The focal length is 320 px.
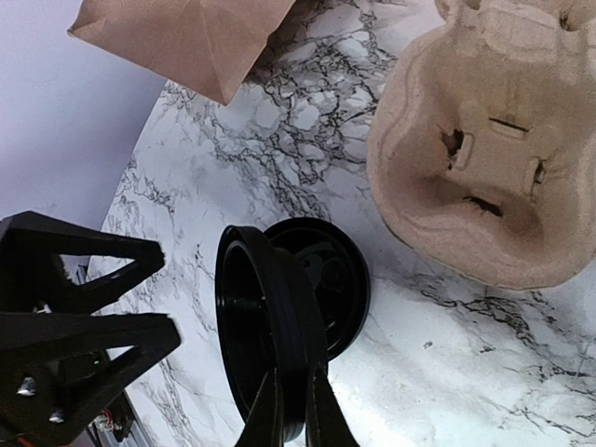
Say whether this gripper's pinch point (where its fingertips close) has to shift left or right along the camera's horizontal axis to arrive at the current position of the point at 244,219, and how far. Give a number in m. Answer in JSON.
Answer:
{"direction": "left", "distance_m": 0.037}

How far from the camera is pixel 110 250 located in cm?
13.7

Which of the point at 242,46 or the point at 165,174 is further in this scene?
the point at 165,174

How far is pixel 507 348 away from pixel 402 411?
0.07 m

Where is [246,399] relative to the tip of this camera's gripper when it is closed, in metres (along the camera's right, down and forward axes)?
(-0.022, 0.033, 0.042)

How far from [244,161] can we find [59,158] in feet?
1.09

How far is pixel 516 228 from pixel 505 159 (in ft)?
0.12

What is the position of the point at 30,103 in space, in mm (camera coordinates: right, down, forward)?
(-370, -167, 331)

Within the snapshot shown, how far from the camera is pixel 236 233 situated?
0.12 meters

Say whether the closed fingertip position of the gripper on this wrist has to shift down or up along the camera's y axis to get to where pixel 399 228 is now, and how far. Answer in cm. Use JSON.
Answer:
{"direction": "up", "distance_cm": 4.9}

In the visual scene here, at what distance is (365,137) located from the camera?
7.95 inches

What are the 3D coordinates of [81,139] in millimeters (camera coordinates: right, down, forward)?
(-313, -123, 402)

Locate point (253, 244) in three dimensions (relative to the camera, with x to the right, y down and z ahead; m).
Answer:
(-0.012, 0.008, 0.107)

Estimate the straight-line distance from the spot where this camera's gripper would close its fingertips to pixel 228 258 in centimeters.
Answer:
6.6

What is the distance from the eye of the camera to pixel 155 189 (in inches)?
14.15

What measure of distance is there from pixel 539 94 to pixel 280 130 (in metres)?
0.19

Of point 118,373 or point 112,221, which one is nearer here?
point 118,373

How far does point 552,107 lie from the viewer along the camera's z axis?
104 mm

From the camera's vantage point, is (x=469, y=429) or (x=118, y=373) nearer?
(x=118, y=373)

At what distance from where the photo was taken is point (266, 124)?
0.859ft

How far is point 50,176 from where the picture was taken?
391 millimetres

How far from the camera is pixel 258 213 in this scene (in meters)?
0.24

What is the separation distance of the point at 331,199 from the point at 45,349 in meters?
0.18

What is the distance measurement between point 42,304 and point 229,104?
0.24 meters

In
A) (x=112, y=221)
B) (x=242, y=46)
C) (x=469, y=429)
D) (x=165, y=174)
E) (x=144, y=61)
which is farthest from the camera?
(x=112, y=221)

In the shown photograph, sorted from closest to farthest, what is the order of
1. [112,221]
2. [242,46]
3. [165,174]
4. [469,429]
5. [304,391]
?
1. [304,391]
2. [469,429]
3. [242,46]
4. [165,174]
5. [112,221]

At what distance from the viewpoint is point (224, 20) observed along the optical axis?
0.579 ft
